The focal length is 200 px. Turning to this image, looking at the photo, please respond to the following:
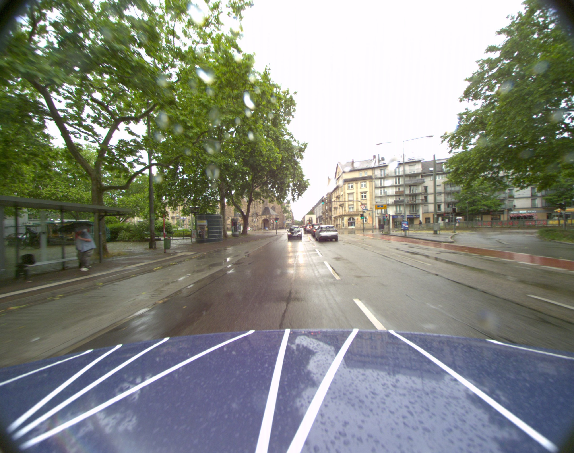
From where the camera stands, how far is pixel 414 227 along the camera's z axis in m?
38.4

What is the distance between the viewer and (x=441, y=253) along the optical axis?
35.3 feet

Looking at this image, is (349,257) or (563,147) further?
(563,147)

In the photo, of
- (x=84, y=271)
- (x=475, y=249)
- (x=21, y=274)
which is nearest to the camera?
(x=21, y=274)

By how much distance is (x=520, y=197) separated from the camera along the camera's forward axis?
49912mm

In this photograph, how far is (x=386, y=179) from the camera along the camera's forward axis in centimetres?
5964

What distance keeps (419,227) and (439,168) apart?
32.2 meters

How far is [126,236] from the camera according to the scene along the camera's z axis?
76.4 ft

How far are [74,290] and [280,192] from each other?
31.5 m

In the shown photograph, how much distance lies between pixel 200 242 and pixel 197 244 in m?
0.38

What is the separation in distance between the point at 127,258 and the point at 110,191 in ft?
12.4

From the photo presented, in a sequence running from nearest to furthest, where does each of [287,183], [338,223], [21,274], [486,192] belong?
[21,274] < [287,183] < [486,192] < [338,223]

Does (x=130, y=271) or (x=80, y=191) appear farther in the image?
(x=80, y=191)

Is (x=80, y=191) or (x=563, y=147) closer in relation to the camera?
(x=563, y=147)

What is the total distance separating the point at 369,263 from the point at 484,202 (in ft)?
190

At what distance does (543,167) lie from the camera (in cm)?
1424

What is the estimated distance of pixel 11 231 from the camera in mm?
6528

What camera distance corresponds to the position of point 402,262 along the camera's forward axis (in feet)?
28.1

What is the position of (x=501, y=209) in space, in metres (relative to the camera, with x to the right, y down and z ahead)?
(49.49, -4.55, 46.74)

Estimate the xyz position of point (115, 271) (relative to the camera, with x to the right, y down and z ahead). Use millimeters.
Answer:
(-7054, 1726, 8219)

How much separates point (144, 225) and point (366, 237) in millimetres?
25120

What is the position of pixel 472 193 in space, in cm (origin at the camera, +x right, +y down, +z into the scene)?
(4447, -841, 4874)

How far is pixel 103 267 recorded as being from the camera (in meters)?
8.81
